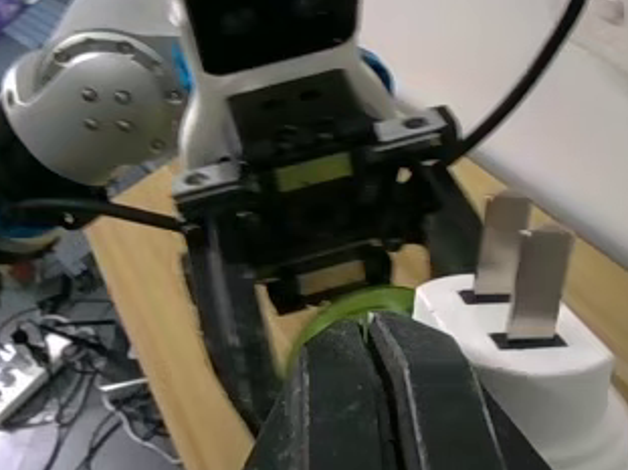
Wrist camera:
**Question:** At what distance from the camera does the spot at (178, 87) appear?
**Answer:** 29.5 cm

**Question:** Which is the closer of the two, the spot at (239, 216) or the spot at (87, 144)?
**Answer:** the spot at (239, 216)

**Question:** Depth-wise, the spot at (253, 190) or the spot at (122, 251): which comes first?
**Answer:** the spot at (253, 190)

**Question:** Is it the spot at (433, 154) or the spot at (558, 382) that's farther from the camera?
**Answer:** the spot at (433, 154)

